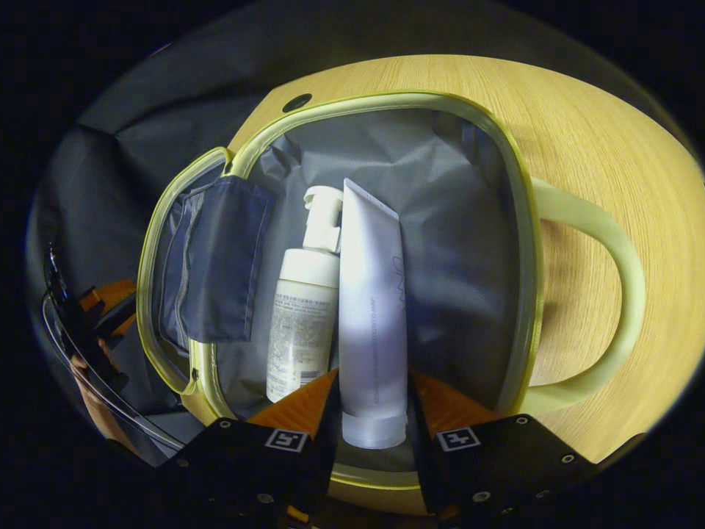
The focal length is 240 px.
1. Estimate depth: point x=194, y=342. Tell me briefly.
The depth of point x=194, y=342 is 15.7 centimeters.
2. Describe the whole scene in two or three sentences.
An open bag with a grey lining and yellow-green trim rests on a light tabletop, its curved handle on the right. Inside are a pump bottle and a white squeeze tube, with the tube between the gripper's two fingers. Dark fabric surrounds the table, and the wide-angle view fades to black at the corners.
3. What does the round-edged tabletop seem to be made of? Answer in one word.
Wood
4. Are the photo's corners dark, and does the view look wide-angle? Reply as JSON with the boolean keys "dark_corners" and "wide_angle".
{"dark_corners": true, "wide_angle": true}
